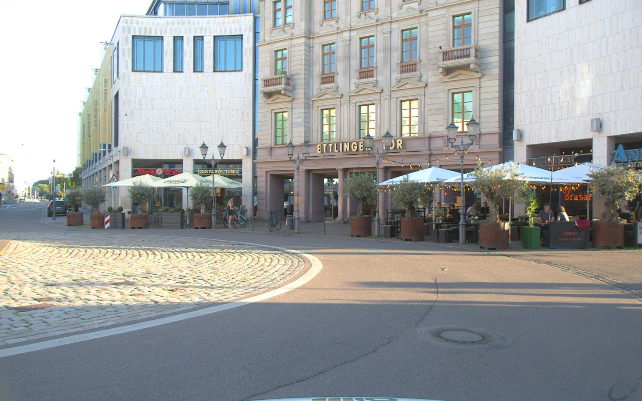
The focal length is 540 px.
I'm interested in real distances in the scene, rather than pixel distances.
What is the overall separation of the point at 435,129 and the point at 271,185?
496 inches

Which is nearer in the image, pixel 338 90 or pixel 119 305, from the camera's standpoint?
pixel 119 305

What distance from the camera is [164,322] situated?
6.36m

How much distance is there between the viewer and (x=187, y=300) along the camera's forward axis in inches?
304

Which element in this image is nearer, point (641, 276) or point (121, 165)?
point (641, 276)

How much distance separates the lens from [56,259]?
1229cm

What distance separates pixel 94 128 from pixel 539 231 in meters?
45.8

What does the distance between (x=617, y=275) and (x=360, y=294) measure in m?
6.13

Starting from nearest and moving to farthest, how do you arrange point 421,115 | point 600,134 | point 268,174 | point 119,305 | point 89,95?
1. point 119,305
2. point 600,134
3. point 421,115
4. point 268,174
5. point 89,95

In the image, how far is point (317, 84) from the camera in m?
35.8

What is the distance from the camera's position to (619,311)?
25.6 ft

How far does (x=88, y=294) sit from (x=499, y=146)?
2500 centimetres

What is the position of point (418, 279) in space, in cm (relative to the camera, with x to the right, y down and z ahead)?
(176, 150, 1031)

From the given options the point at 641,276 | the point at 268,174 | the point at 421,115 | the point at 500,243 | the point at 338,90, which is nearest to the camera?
the point at 641,276

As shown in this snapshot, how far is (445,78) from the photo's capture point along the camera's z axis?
1179 inches

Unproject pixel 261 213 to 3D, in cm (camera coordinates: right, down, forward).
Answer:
(-448, 110, 3763)

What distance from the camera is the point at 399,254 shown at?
49.1 feet

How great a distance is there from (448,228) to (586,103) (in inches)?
386

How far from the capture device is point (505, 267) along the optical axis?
12430mm

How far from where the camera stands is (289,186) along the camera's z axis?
4119 cm

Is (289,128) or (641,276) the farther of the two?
(289,128)

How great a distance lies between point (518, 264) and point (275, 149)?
26.1m

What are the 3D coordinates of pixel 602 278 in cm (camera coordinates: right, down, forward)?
(557, 157, 1091)
